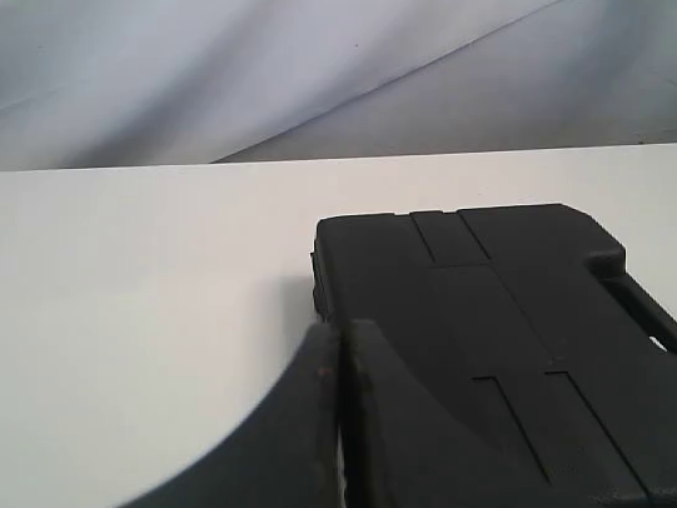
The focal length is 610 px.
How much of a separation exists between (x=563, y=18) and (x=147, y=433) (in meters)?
0.845

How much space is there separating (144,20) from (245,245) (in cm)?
44.6

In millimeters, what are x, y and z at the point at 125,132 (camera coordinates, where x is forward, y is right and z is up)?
(896, -311, 179)

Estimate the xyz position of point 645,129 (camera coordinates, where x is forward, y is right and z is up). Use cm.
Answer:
(104.0, 51.6, 21.0)

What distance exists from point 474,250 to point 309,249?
0.172m

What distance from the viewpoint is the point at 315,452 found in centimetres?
7.2

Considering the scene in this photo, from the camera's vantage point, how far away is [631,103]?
101.0cm

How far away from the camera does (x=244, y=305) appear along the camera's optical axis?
45.9cm

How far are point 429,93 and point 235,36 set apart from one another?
1.012 feet

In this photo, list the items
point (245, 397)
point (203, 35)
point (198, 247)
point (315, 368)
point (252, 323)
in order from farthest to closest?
point (203, 35)
point (198, 247)
point (252, 323)
point (245, 397)
point (315, 368)

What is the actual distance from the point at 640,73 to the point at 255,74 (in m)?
0.609

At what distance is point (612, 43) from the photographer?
0.947 m

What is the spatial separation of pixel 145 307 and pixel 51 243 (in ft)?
0.454

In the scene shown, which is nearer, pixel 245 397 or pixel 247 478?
pixel 247 478

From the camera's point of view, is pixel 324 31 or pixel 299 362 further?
pixel 324 31

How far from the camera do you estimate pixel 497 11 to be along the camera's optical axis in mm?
895

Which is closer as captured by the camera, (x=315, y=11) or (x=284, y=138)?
(x=315, y=11)

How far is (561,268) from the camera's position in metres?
0.382

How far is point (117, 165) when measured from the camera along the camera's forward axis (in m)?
0.927

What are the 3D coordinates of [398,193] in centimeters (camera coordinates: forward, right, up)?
(62.6, 6.1, 6.2)

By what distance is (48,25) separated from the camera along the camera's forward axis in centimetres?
79.2

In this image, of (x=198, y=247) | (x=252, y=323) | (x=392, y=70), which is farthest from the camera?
(x=392, y=70)

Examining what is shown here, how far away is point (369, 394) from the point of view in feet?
0.290
